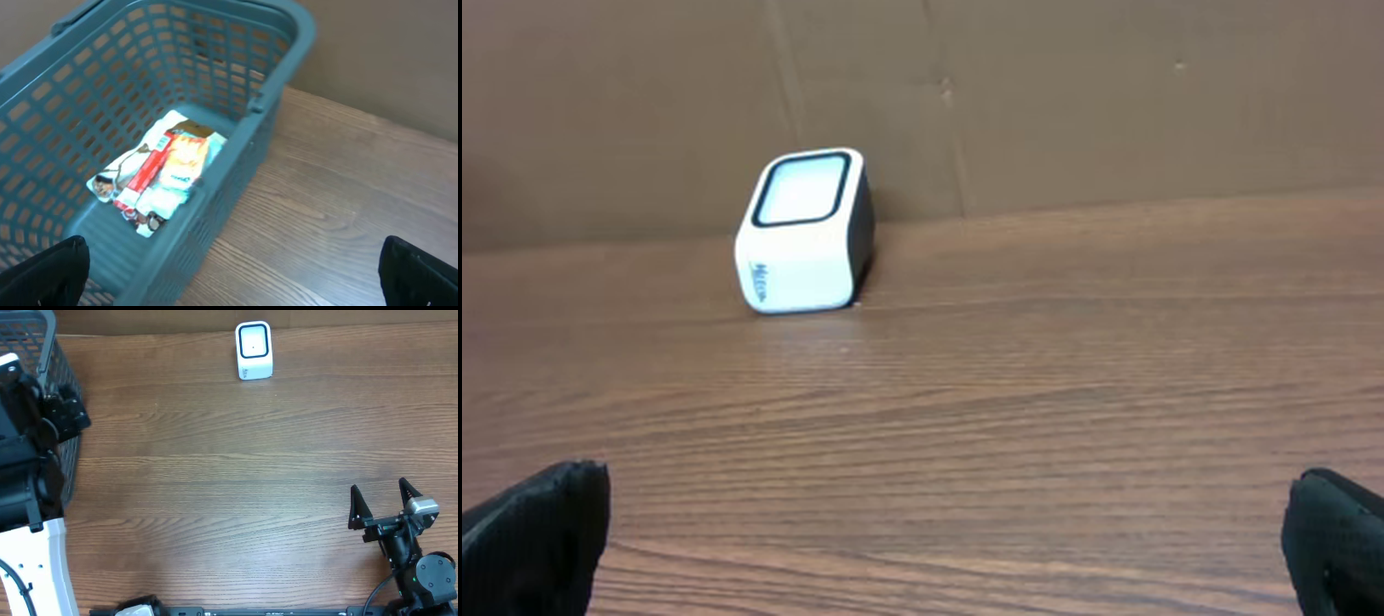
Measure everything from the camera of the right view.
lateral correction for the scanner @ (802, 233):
0.109m to the left
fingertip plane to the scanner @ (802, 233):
0.402m
